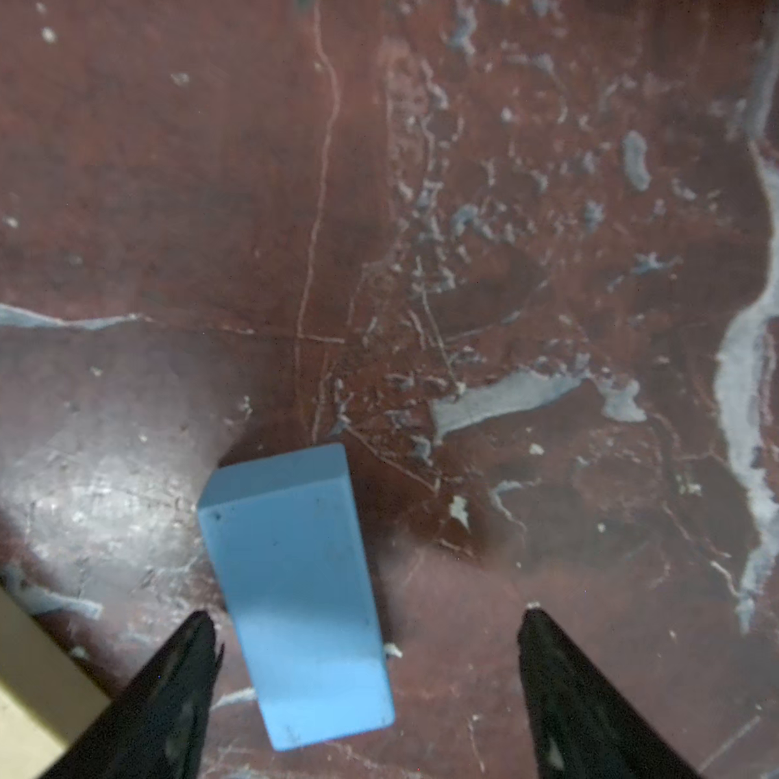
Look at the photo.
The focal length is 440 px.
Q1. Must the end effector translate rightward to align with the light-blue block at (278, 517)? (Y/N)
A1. N

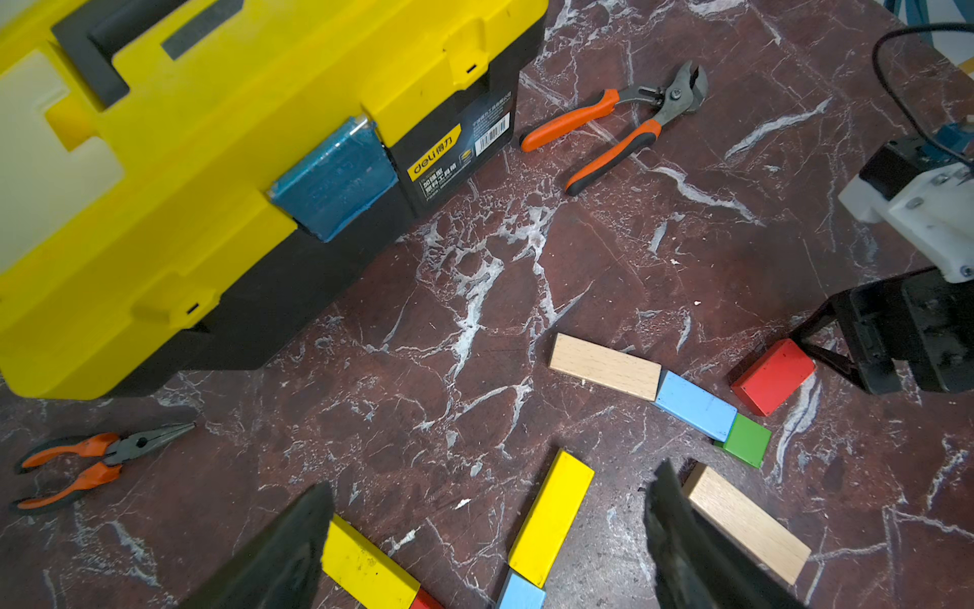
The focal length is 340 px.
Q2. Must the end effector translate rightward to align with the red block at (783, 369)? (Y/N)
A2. Y

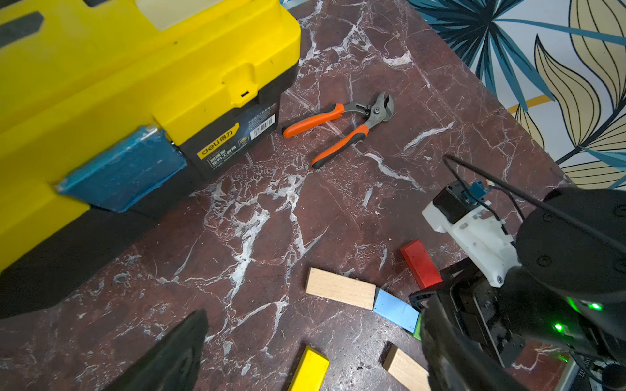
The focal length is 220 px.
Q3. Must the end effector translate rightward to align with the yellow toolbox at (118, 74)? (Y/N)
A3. N

